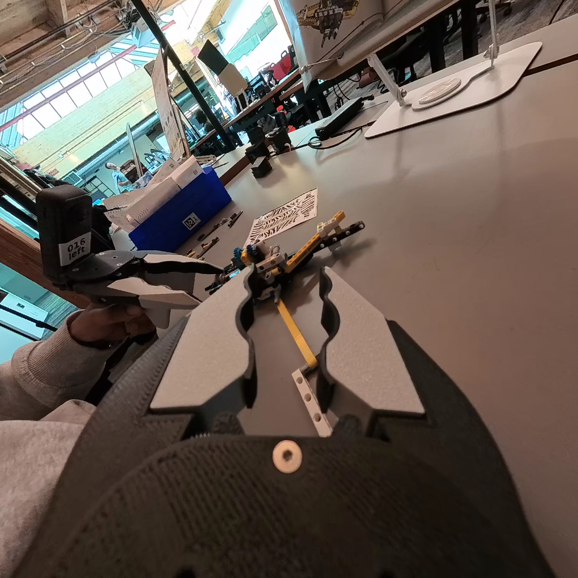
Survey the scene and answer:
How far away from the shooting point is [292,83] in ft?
7.55

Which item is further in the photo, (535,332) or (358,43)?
(358,43)

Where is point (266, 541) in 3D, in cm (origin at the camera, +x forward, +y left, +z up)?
(4.0, 0.4, -4.1)

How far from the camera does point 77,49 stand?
443.3 centimetres

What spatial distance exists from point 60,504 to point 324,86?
8.508 feet

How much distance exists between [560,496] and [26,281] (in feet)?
22.98

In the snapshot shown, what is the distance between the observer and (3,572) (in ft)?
0.46

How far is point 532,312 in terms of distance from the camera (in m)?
0.15

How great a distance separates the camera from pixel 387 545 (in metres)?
0.04

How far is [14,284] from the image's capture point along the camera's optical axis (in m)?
4.54

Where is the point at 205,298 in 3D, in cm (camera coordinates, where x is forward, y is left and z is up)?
(38.7, 13.4, -1.5)

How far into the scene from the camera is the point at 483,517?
1.66 inches

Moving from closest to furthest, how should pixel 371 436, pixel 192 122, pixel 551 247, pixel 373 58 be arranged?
pixel 371 436
pixel 551 247
pixel 373 58
pixel 192 122

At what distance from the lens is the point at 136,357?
1.406 feet

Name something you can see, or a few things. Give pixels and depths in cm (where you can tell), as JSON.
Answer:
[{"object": "white beam", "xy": [309, 400]}, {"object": "thin yellow beam", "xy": [295, 331], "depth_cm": 23.0}, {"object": "model", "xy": [265, 265], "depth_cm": 26.4}]

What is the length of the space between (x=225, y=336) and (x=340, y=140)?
0.60 metres

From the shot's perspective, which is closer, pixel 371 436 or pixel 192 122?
pixel 371 436

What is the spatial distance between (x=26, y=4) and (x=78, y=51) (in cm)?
80.5
